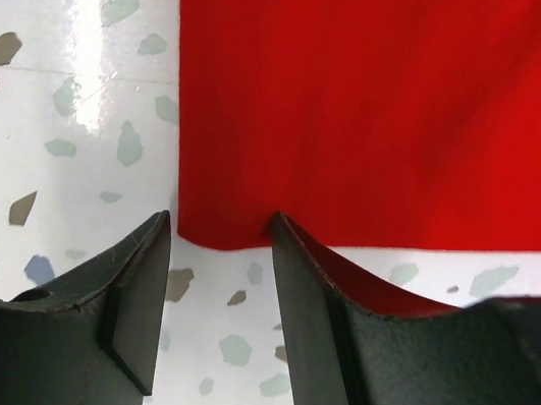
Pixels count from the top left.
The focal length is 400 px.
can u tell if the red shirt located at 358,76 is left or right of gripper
The answer is right.
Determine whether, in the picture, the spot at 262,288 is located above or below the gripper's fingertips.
The spot at 262,288 appears below the gripper's fingertips in the picture.
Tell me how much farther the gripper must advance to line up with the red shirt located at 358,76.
That'd be 0.034 m.
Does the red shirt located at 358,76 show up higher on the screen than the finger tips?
Yes.
